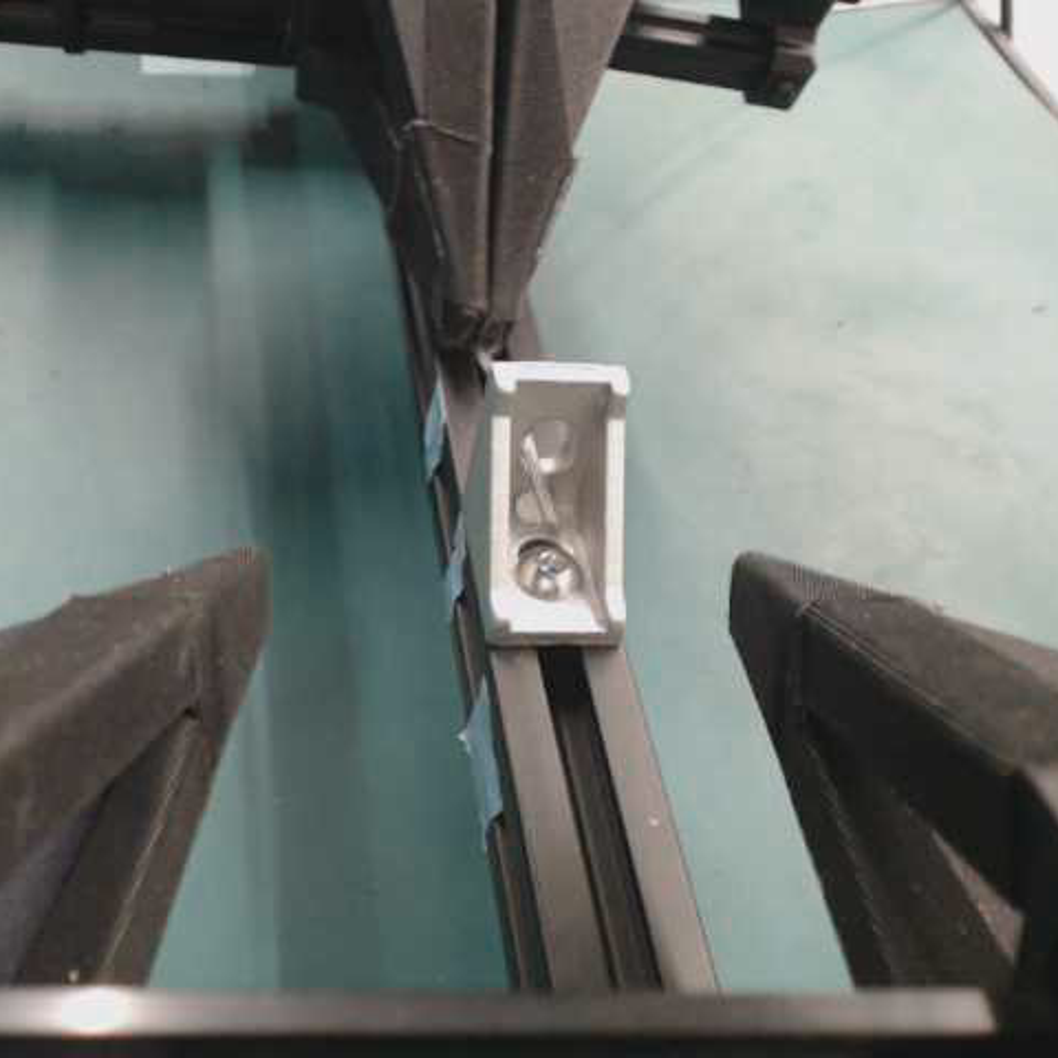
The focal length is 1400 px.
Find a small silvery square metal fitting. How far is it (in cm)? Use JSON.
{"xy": [552, 446], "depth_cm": 19.9}
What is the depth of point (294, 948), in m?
0.19
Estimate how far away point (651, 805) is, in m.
0.17
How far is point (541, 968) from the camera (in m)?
0.16
